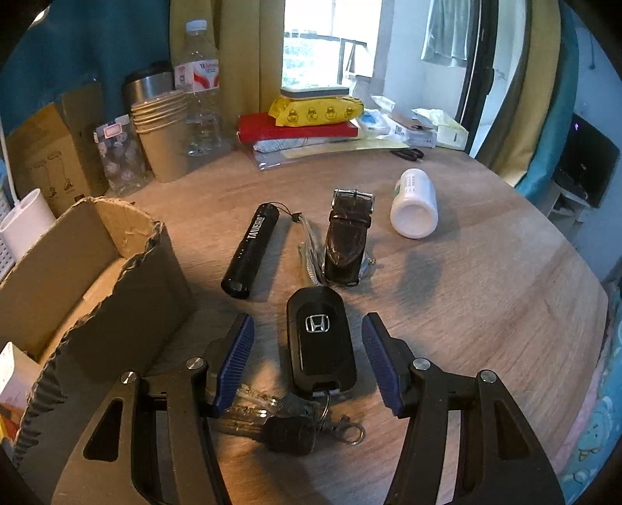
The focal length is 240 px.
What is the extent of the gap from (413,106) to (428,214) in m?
2.44

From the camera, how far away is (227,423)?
0.10 metres

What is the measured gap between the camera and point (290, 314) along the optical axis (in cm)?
13.5

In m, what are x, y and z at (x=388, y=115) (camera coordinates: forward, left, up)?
(0.369, -0.148, 0.255)

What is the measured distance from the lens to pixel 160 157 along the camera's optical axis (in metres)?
0.25

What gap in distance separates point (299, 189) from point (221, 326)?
169 millimetres

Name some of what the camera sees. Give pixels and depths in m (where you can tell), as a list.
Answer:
- water bottle [200, 89]
- black flashlight [253, 248]: 0.168 m
- white bottle [414, 209]: 0.182 m
- brown leather watch [345, 237]: 0.121 m
- black car key fob [319, 342]: 0.123 m

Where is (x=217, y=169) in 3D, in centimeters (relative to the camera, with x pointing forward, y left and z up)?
(29.3, 12.1, 11.4)

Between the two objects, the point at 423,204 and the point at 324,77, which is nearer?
the point at 423,204

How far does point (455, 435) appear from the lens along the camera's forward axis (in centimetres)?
9.0

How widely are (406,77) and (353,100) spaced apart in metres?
2.15

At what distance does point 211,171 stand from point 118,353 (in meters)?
0.26

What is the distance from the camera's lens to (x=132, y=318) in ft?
0.30

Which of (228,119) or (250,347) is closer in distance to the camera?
(250,347)

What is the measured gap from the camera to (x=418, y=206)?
0.588 feet

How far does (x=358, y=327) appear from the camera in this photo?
0.14m

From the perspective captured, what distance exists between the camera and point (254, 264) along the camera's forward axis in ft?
0.53

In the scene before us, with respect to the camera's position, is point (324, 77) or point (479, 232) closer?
point (479, 232)
